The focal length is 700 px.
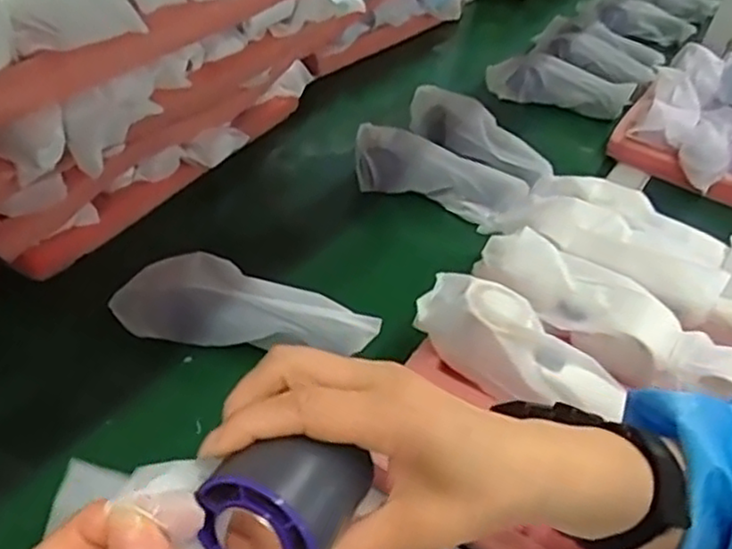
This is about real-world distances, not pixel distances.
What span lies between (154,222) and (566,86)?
0.591 m

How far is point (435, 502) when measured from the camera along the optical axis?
27.3 centimetres

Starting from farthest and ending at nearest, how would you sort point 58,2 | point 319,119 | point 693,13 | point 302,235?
1. point 693,13
2. point 319,119
3. point 302,235
4. point 58,2

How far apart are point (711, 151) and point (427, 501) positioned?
70.5 cm

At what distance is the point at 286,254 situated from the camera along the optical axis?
811 mm

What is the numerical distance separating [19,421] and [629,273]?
1.963 ft

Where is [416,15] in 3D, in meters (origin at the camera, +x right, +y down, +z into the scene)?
(0.078, -0.400, 1.080)

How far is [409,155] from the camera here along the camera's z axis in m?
0.740

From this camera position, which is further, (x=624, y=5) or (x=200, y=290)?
(x=624, y=5)

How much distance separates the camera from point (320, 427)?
10.30 inches

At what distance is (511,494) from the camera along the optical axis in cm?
28.8

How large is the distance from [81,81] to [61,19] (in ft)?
0.149

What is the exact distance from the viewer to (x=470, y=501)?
0.277 meters

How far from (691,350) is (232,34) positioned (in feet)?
1.546

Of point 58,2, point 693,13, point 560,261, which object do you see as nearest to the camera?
point 58,2

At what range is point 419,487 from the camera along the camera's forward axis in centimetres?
27.2

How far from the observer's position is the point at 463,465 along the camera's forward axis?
27.4 cm

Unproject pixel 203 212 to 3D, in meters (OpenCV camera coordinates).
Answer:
(-0.181, -0.069, 0.766)

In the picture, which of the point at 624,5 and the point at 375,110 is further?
the point at 624,5

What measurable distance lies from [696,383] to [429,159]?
0.341 metres

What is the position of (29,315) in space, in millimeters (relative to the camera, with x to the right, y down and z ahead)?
(-345, 42, 695)

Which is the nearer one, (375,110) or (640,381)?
(640,381)

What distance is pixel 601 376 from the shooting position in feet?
1.711
